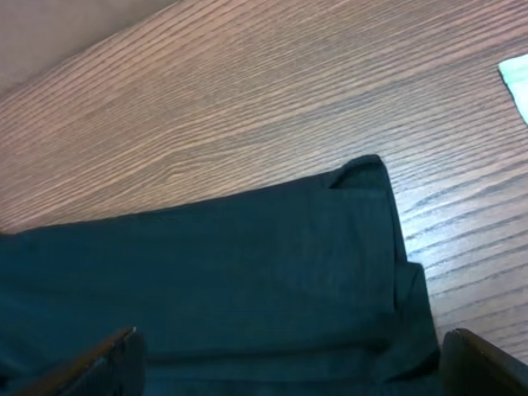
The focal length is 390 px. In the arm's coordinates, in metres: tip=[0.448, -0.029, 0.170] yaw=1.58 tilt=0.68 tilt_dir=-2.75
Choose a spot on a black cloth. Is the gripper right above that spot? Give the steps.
Black cloth: pixel (265, 285)
Where the gripper would land: (368, 307)
Gap right in the picture ≈ -0.076 m
Gap up in the picture ≈ 0.015 m
Picture right, in the arm's axes = (cos(yaw), sin(yaw)) = (cos(1.58), sin(1.58)) = (-0.009, 1.000)
Picture up, in the arm's axes = (-sin(yaw), cos(yaw)) = (-1.000, -0.009)
Move = gap right · picture right + gap up · picture up = -0.076 · (-0.009, 1.000) + 0.015 · (-1.000, -0.009) = (-0.014, -0.076) m
Goal = tip + move = (0.448, -0.029) + (-0.014, -0.076) = (0.434, -0.105) m
Distance to move = √((-0.014)² + (-0.076)²) = 0.077 m
Lined up (within 0.02 m)? 0.077 ≥ 0.02, so no
